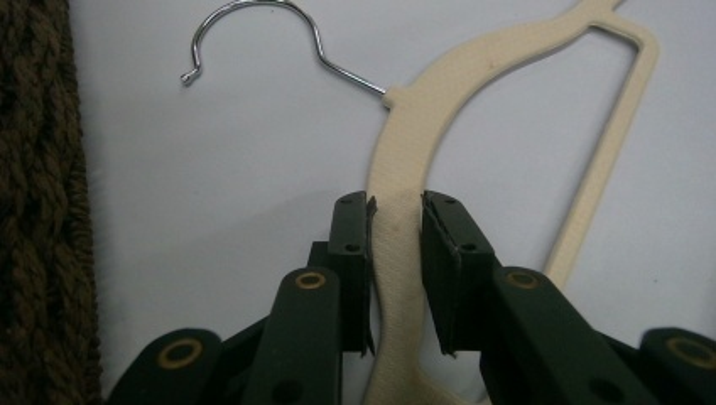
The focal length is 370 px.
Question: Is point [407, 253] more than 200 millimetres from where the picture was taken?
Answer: No.

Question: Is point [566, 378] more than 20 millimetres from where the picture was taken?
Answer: Yes.

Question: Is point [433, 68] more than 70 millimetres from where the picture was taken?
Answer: Yes.

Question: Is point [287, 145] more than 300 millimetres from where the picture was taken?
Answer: No.

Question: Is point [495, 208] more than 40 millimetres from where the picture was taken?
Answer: Yes.

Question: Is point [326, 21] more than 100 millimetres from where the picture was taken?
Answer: Yes.

